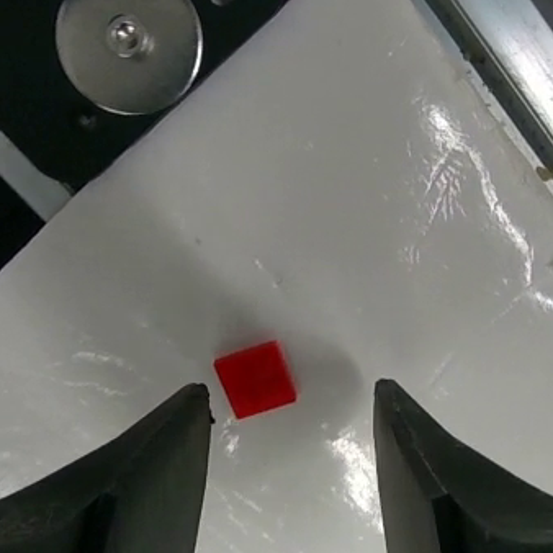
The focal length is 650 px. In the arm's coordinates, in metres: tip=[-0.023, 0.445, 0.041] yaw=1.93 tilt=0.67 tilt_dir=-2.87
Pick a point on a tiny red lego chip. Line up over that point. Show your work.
Tiny red lego chip: at (254, 373)
Going straight down, the gripper lands at: (290, 382)
Error right in the picture ≈ -0.008 m
Error up in the picture ≈ 0.003 m
Picture right, in the arm's axes = (cos(yaw), sin(yaw)) = (cos(1.93), sin(1.93)) = (-0.352, 0.936)
Picture up, in the arm's axes = (-sin(yaw), cos(yaw)) = (-0.936, -0.352)
Move = error right × picture right + error up × picture up = -0.008 × (-0.352, 0.936) + 0.003 × (-0.936, -0.352) = (0.000, -0.009) m
Goal = tip + move = (-0.023, 0.445) + (0.000, -0.009) = (-0.023, 0.436) m
Length of the move = √(0.000² + (-0.009)²) = 0.009 m
Already lined up (within 0.02 m)? 0.009 < 0.02, so yes
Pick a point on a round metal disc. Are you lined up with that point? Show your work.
Round metal disc: at (126, 22)
Going straight down, the gripper lands at: (290, 382)
Error right in the picture ≈ -0.032 m
Error up in the picture ≈ 0.082 m
Picture right, in the arm's axes = (cos(yaw), sin(yaw)) = (cos(1.93), sin(1.93)) = (-0.352, 0.936)
Picture up, in the arm's axes = (-sin(yaw), cos(yaw)) = (-0.936, -0.352)
Move = error right × picture right + error up × picture up = -0.032 × (-0.352, 0.936) + 0.082 × (-0.936, -0.352) = (-0.065, -0.059) m
Goal = tip + move = (-0.023, 0.445) + (-0.065, -0.059) = (-0.088, 0.386) m
Length of the move = √((-0.065)² + (-0.059)²) = 0.088 m
Lined up (within 0.02 m)? 0.088 ≥ 0.02, so no
